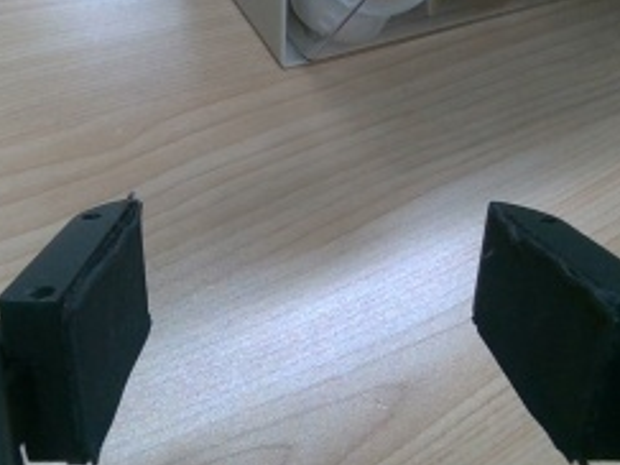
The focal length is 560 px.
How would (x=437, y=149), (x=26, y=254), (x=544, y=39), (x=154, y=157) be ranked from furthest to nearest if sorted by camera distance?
(x=544, y=39) → (x=437, y=149) → (x=154, y=157) → (x=26, y=254)

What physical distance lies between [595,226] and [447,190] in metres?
0.057

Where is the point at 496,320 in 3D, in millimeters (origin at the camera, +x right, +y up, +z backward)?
(34, -16, -103)

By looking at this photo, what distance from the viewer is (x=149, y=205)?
189mm

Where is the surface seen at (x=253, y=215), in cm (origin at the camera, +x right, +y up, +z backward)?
(-2.0, 0.6, -19.3)

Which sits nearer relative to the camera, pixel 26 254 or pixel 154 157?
pixel 26 254

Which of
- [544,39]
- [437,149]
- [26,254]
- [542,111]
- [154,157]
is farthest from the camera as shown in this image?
[544,39]

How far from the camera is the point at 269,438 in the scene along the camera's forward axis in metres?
0.152

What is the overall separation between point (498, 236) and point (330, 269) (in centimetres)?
8.9

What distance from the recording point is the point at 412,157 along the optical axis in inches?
8.64

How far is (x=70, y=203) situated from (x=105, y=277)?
11.2cm

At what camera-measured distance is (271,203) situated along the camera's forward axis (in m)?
0.197

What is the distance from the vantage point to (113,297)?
89mm

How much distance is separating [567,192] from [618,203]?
21 millimetres

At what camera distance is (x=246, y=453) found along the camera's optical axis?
14.9cm

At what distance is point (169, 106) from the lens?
0.708 ft

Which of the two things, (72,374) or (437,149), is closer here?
(72,374)

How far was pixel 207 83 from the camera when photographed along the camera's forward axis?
0.226 m

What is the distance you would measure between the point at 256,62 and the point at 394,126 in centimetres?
6.5

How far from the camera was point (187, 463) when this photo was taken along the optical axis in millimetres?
145

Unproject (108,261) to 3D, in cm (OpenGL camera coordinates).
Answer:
(-3.2, -0.5, -8.7)

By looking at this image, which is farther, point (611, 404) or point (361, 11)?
point (361, 11)

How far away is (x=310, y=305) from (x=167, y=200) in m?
0.062
